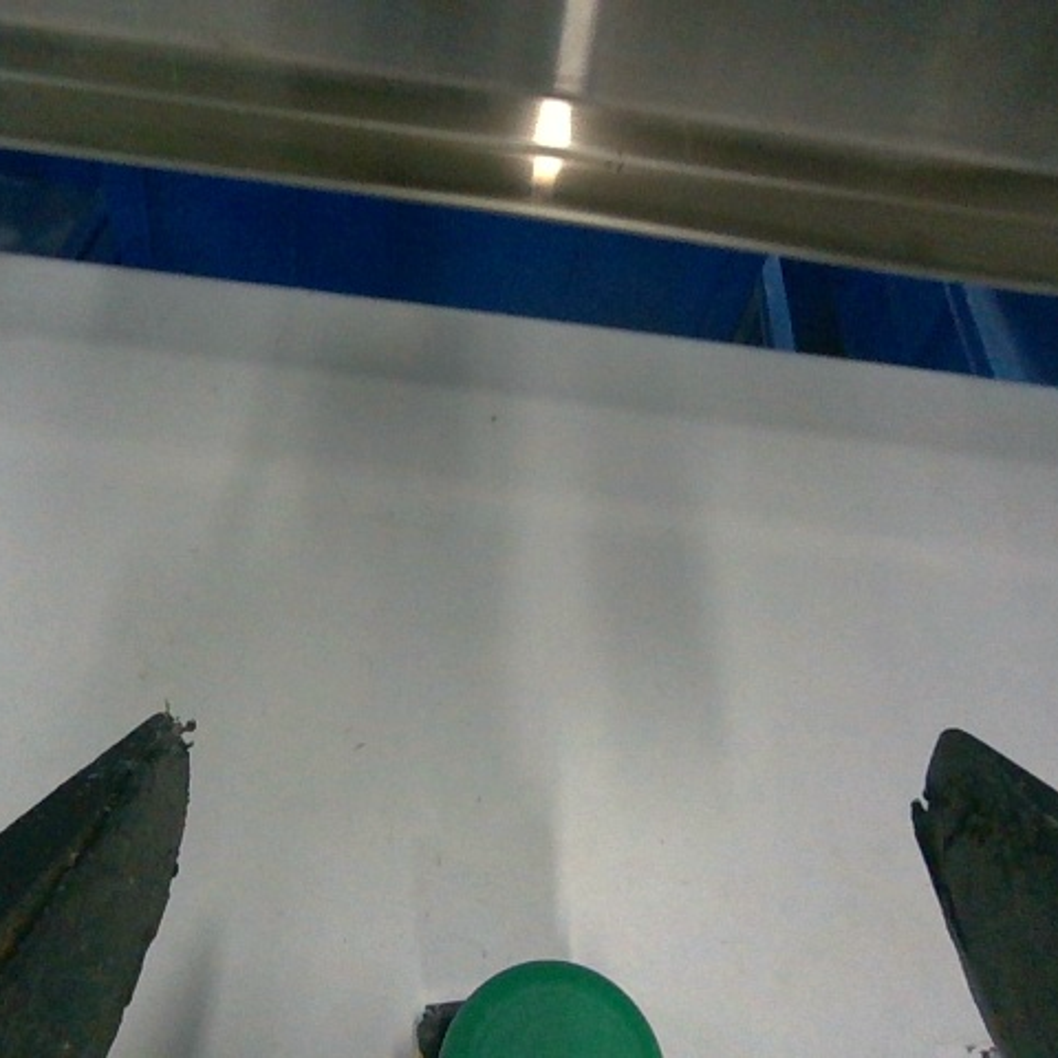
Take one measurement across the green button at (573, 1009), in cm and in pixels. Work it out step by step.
Real span ≈ 2.9 cm
Edges: (459, 1009), (638, 1009)
Span in pixels = 638 - 459 = 179 px
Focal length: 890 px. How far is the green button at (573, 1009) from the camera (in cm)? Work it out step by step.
Distance = focal length * real span / span in pixels = 890 * 2.9 / 179 = 14.4 cm
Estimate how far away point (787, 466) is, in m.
0.308
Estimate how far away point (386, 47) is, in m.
0.209
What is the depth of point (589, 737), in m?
0.249
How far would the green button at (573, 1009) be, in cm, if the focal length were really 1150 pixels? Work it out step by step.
Distance = focal length * real span / span in pixels = 1150 * 2.9 / 179 = 18.6 cm
